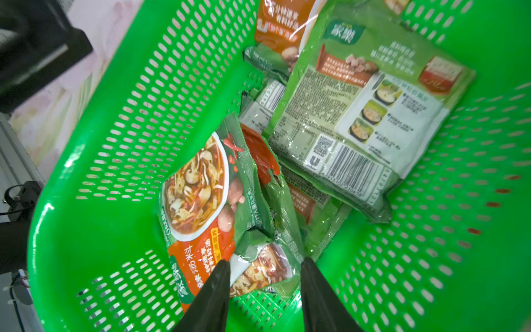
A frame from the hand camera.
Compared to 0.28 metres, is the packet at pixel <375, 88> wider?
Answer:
no
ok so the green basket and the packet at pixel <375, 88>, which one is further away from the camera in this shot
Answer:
the packet
